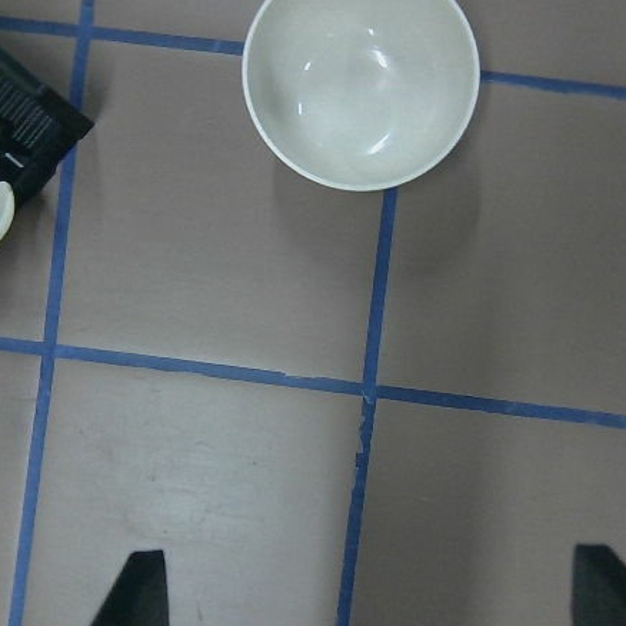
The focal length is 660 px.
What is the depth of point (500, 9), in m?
0.49
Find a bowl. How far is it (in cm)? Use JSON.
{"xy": [359, 72], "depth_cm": 48.0}
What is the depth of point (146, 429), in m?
0.49
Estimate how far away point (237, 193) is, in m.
0.49
